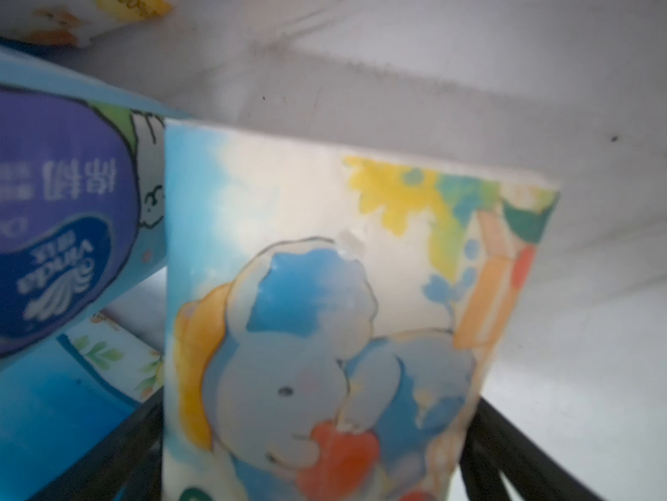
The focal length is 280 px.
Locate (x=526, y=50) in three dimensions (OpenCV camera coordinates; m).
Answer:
(0.066, -0.064, 0.099)

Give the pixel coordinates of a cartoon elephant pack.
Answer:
(314, 303)

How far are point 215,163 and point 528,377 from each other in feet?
0.49

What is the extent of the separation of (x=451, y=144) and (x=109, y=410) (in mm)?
156

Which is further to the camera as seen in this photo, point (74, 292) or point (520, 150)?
point (520, 150)

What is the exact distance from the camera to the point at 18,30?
0.277 feet

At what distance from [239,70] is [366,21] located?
0.05 m

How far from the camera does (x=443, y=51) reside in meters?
0.10

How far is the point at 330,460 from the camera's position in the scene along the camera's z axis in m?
0.06

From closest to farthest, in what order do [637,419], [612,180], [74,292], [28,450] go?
[74,292] → [28,450] → [612,180] → [637,419]

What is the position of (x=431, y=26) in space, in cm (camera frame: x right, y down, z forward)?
(3.4, -7.3, 9.7)

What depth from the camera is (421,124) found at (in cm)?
10.5

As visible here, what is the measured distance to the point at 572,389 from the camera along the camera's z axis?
13.1 centimetres

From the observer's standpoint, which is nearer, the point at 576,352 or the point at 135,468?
the point at 135,468

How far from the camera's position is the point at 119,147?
6.4 centimetres

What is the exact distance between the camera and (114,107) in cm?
6.3

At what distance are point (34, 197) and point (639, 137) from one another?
17.3 cm

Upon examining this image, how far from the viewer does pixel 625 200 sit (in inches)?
4.32
